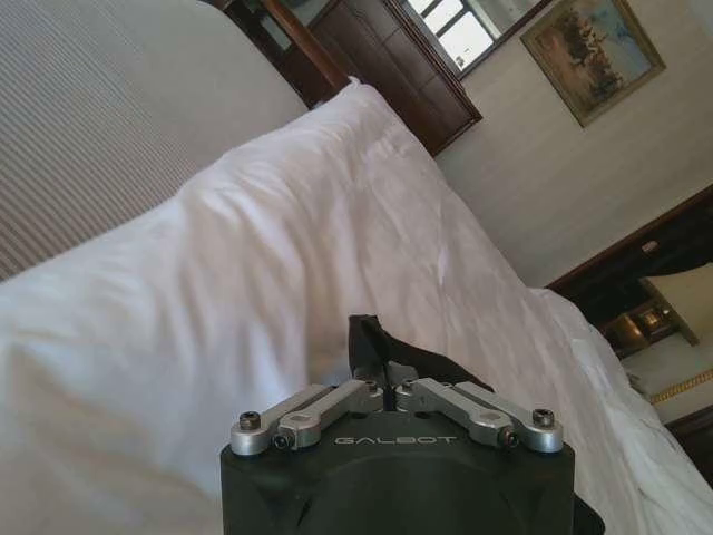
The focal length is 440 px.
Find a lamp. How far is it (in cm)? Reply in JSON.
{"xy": [684, 292], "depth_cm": 223.2}
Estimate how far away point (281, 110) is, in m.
1.17
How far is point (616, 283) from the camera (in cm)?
344.7
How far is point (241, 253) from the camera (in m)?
0.32
